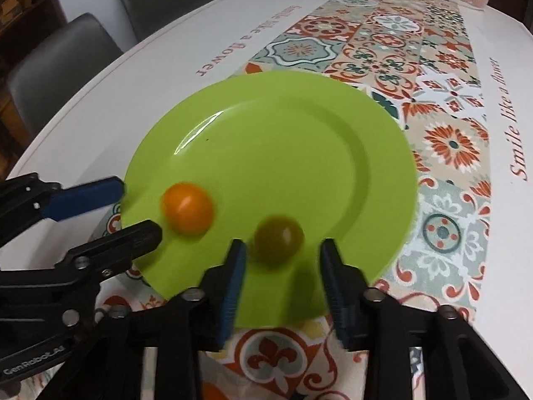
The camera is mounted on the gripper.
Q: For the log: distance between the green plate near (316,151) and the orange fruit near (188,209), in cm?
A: 10.3 cm
